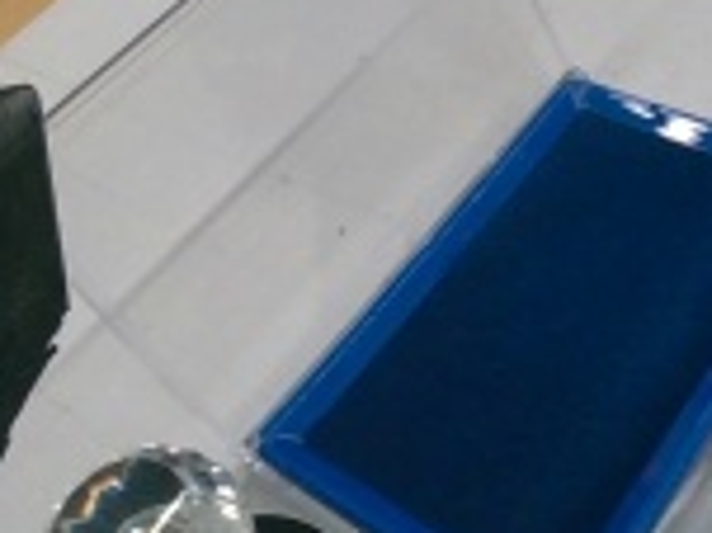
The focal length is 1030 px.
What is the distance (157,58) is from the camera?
0.700 feet

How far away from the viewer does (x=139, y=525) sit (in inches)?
6.22

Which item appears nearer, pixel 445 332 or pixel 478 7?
pixel 445 332

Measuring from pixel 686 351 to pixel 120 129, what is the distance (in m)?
0.129

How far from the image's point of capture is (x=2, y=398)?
9.1cm

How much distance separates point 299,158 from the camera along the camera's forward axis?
0.281m

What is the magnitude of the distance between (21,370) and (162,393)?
0.174 m

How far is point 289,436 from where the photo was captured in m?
0.230

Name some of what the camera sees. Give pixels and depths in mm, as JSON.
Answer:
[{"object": "open blue ink pad case", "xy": [572, 356], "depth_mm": 225}]

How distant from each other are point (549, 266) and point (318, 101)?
7.4cm

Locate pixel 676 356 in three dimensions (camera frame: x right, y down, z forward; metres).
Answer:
(0.069, 0.019, 0.218)

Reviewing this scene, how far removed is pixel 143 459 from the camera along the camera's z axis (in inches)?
6.46

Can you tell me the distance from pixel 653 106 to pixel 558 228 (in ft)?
0.149

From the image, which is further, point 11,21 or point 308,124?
point 11,21

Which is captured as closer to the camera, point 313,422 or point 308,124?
point 313,422

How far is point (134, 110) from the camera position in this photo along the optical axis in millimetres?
215

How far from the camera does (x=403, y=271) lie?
0.249 metres

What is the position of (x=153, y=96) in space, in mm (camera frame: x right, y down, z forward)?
(-43, -36, 218)
